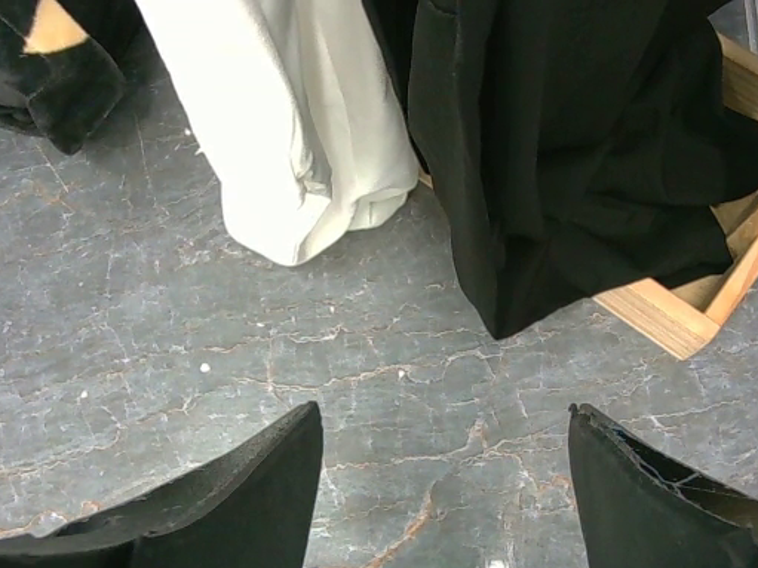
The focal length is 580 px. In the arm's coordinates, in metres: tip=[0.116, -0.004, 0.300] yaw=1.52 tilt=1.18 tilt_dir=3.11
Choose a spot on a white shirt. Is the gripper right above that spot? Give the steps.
White shirt: pixel (288, 132)
Going straight down, the gripper lands at: (461, 492)
Error right in the picture ~ -0.073 m
Error up in the picture ~ 0.144 m
Picture right, in the arm's axes = (cos(yaw), sin(yaw)) = (cos(1.52), sin(1.52)) = (0.051, 0.999)
Picture up, in the arm's axes = (-sin(yaw), cos(yaw)) = (-0.999, 0.051)
Move = error right * picture right + error up * picture up = -0.073 * (0.051, 0.999) + 0.144 * (-0.999, 0.051) = (-0.148, -0.066) m
Target = tip + move = (0.116, -0.004) + (-0.148, -0.066) = (-0.032, -0.070) m
Distance to move = sqrt((-0.148)**2 + (-0.066)**2) = 0.162 m
Lined up (within 0.02 m)? 0.162 >= 0.02, so no
